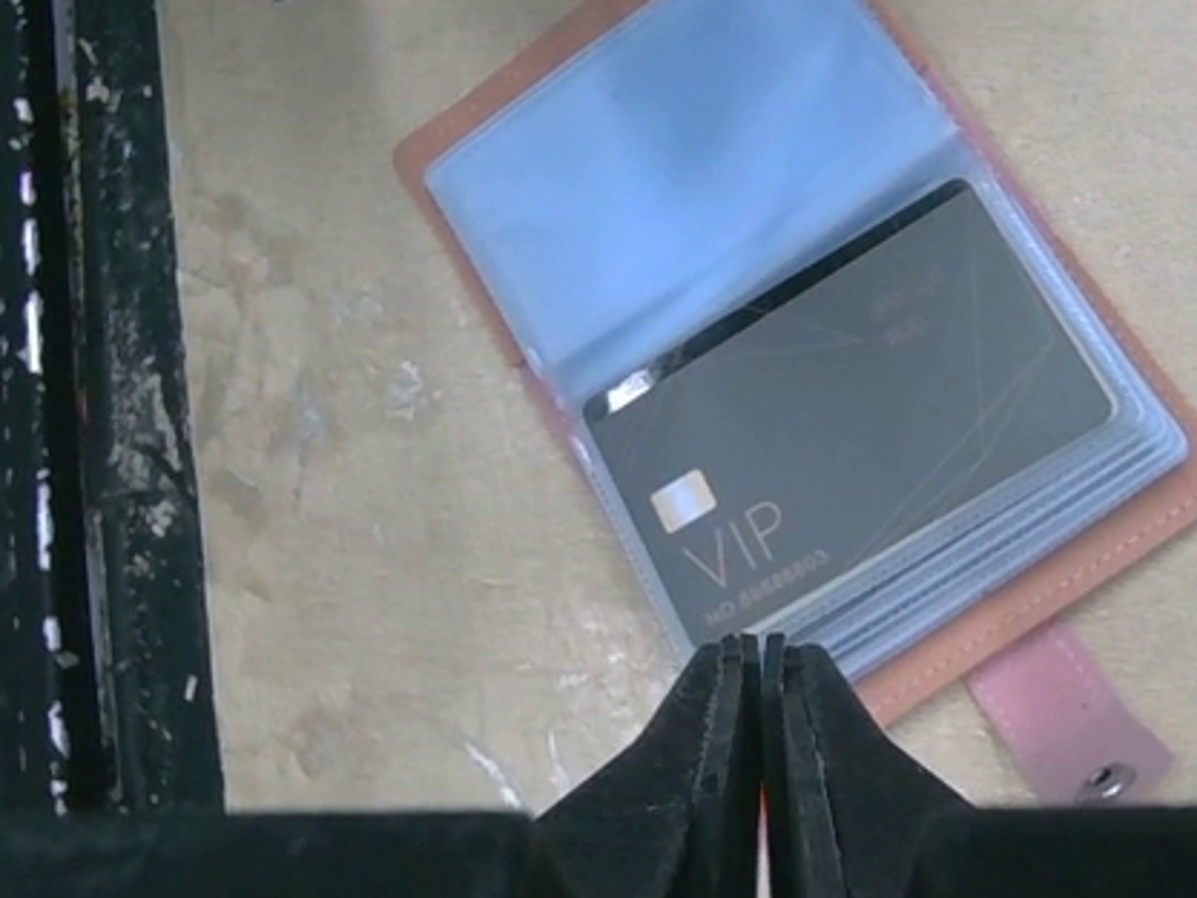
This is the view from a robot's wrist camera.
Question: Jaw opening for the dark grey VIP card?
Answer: around 53mm

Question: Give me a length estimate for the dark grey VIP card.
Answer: around 85mm

